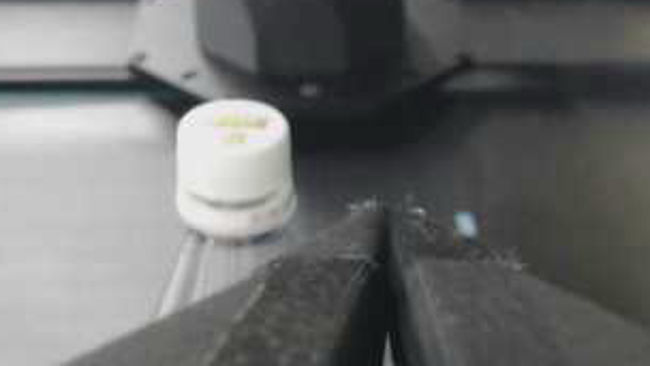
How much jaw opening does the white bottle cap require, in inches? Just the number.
1.2

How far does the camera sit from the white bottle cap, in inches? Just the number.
14.5

